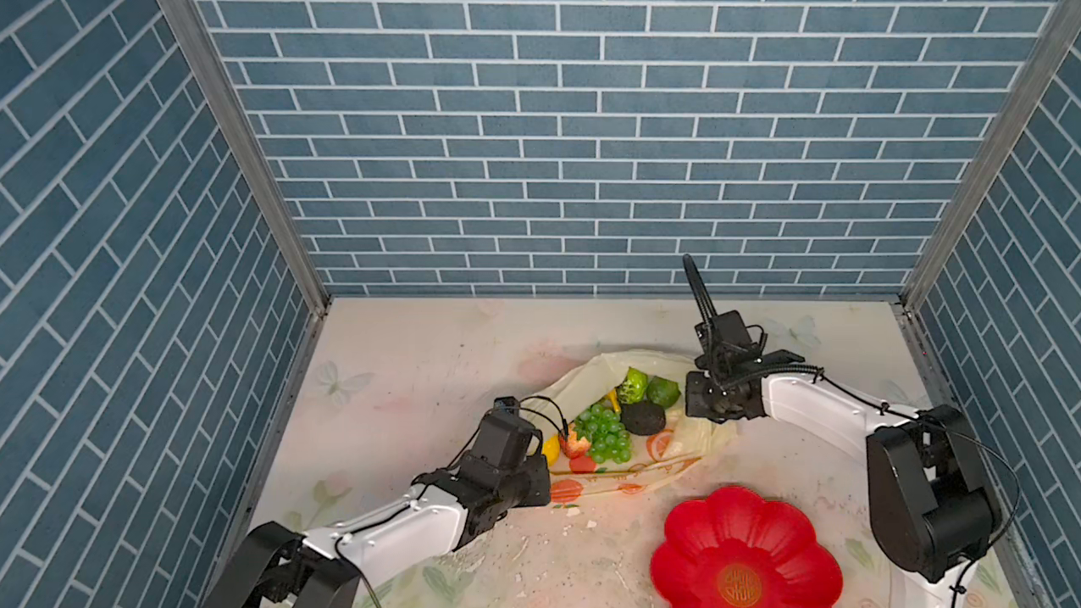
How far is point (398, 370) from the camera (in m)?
1.120
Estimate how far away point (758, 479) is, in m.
0.987
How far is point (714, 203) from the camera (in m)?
1.103
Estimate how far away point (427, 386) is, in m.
1.097
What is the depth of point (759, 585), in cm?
87.8
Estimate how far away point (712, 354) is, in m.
0.816
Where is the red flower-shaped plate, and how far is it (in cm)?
(744, 577), 88.0 cm
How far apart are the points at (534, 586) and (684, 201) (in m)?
0.680
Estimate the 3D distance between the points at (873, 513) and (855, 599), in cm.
36.1
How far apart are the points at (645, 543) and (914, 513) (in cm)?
45.6
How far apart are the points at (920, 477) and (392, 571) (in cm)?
46.5
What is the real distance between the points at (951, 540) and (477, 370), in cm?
79.3
